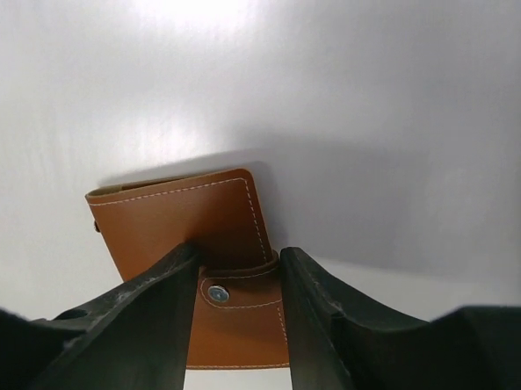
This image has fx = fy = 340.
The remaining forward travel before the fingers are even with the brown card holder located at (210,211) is 8 mm.
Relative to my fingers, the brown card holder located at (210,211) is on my left.
